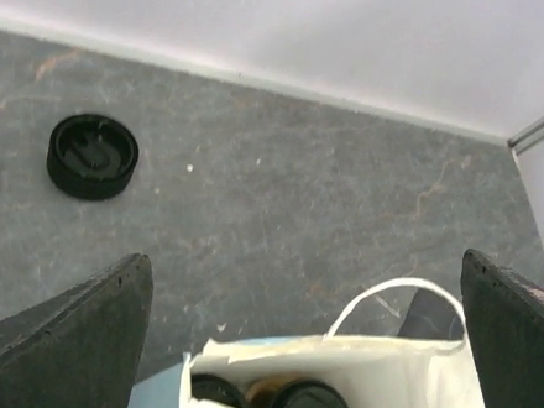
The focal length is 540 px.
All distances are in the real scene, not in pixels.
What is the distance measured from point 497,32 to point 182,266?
0.554 m

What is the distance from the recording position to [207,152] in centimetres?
70.3

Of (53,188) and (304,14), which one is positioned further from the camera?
(304,14)

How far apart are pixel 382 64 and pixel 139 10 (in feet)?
1.175

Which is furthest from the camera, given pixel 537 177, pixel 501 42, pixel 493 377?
pixel 537 177

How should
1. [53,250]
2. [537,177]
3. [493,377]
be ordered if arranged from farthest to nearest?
1. [537,177]
2. [53,250]
3. [493,377]

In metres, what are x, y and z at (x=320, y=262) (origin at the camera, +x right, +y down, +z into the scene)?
(0.066, 0.078, 0.705)

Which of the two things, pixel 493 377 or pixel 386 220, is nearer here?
pixel 493 377

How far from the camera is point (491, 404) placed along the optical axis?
0.120 m

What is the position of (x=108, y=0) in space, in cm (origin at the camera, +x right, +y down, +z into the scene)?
(-19.8, -24.8, 66.3)

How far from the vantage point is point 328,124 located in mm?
815

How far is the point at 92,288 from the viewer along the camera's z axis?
117 mm

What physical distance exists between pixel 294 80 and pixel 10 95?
38.6 centimetres

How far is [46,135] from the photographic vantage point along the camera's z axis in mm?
625

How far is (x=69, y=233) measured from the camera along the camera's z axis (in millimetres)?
589

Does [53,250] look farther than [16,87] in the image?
No

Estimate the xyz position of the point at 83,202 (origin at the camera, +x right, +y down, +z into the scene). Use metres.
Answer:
(-0.208, -0.002, 0.609)

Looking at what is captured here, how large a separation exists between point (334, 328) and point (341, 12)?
41.0 cm

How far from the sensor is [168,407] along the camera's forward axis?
13.24 inches

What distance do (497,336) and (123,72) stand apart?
2.176 ft

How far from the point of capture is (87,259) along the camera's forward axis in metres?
0.586

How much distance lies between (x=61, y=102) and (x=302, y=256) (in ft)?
1.143

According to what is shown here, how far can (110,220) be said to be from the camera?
2.015 ft
